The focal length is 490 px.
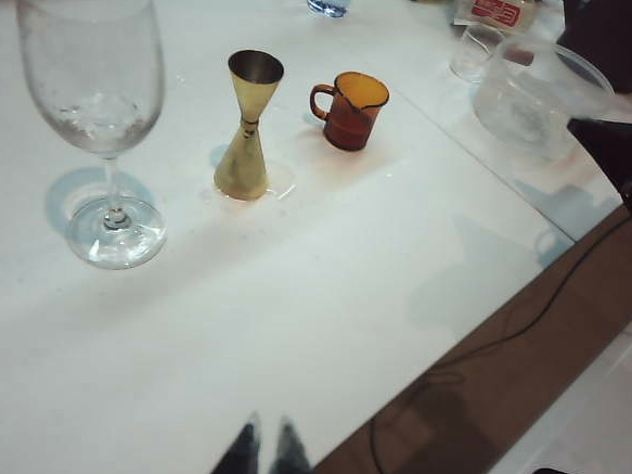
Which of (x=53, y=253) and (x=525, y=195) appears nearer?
(x=53, y=253)

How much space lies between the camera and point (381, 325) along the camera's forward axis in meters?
0.407

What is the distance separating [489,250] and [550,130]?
0.666ft

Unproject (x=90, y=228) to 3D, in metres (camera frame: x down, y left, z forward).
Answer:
(-0.007, 0.180, 0.396)

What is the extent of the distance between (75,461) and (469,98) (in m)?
0.599

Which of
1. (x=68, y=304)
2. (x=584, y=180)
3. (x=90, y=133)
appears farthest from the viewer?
(x=584, y=180)

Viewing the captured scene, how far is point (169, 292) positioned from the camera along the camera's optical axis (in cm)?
38.1

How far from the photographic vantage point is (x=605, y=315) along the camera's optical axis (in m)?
1.440

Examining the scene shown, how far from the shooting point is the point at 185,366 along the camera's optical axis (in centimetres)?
34.8

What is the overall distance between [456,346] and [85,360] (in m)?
0.286

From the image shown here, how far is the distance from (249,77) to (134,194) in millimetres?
145

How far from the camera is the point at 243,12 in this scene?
66.0 centimetres

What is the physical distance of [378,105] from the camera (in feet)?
1.620

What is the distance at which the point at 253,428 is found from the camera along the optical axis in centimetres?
33.3

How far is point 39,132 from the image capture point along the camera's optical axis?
17.68 inches

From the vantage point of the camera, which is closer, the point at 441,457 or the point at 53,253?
the point at 53,253

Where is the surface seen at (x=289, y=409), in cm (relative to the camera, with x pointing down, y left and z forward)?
(12.2, 1.8, 34.6)
